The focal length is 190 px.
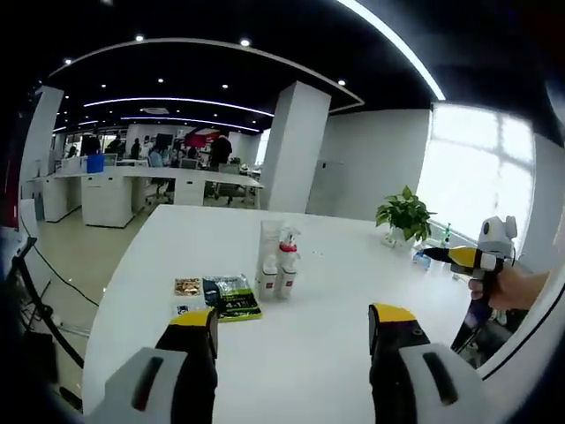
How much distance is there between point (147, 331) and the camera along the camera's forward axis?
0.22 meters

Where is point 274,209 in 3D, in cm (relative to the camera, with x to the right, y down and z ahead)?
(-26.4, -22.2, 293.6)

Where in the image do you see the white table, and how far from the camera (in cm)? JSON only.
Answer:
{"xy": [327, 353], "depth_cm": 28.7}

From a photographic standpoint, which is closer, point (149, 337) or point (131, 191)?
point (149, 337)

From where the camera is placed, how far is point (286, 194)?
293.4 cm

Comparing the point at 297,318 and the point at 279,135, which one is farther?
the point at 279,135

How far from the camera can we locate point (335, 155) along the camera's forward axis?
344.3 centimetres

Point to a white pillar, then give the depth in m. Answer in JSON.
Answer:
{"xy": [296, 146], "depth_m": 2.696}

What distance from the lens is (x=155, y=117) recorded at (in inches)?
157.47

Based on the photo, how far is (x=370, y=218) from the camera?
9.039 feet

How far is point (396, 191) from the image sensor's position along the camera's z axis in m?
2.36

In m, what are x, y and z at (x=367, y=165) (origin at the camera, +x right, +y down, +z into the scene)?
(1.271, -0.963, 2.800)

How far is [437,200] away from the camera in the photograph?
73.26 inches

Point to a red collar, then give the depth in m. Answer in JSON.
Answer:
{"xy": [288, 247], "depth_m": 0.419}

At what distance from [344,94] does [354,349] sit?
355.0cm

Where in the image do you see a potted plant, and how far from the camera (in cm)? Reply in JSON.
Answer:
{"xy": [404, 214], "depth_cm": 94.1}

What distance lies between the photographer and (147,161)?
7.884ft

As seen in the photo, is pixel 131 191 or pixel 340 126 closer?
pixel 131 191

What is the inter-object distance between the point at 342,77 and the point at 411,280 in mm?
3067

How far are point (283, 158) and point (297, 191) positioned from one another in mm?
587

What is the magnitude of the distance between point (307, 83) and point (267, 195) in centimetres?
210.0
